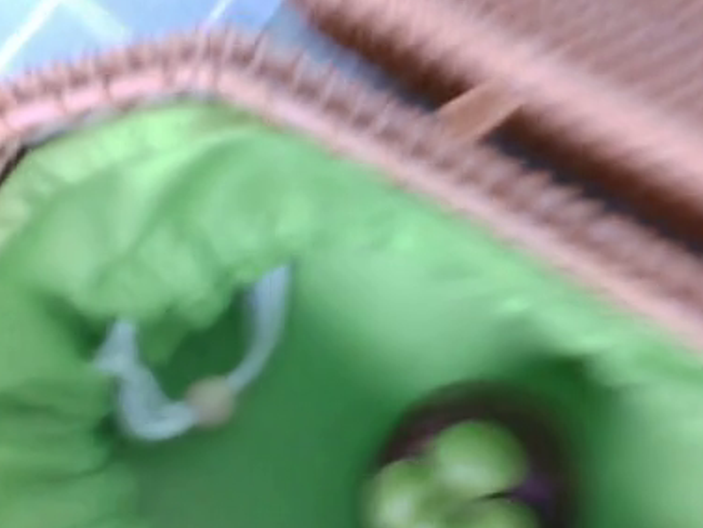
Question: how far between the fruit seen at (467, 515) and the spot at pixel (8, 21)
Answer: about 0.222 metres

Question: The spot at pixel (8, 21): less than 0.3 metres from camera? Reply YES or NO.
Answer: NO

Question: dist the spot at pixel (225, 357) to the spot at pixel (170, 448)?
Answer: about 0.035 metres

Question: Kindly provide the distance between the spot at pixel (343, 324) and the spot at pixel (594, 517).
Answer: about 0.101 metres

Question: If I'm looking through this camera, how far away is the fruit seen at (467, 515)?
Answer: about 0.350 metres

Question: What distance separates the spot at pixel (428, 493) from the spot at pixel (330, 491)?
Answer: about 0.033 metres

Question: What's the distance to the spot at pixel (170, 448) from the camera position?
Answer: about 0.367 metres

